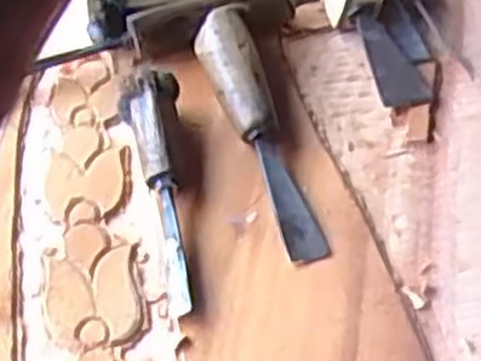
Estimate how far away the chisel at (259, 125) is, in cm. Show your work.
Edges: (210, 11), (307, 263)
Real span ≈ 17.6 cm
Span in the image = √((307 − 210)² + (263 − 11)²) = 270 px
Focal length ≈ 860 px
Depth = focal length × real span ÷ span in the image = 860 × 17.6 ÷ 270 = 56.1 cm
